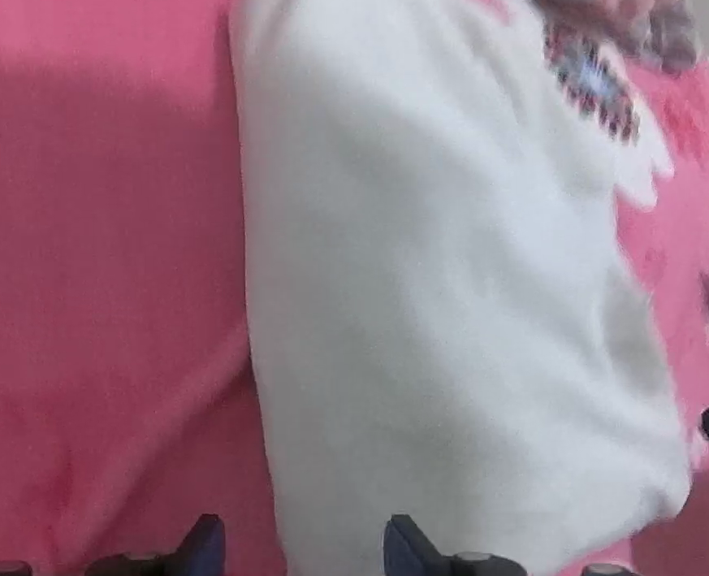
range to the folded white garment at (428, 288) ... 8.0 inches
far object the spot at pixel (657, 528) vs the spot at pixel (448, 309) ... The spot at pixel (657, 528)
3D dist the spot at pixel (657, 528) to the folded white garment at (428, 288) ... 8.5 inches
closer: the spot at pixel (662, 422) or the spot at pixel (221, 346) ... The spot at pixel (221, 346)
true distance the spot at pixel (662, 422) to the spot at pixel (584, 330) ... 2.7 inches
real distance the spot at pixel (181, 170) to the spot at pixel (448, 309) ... 4.3 inches
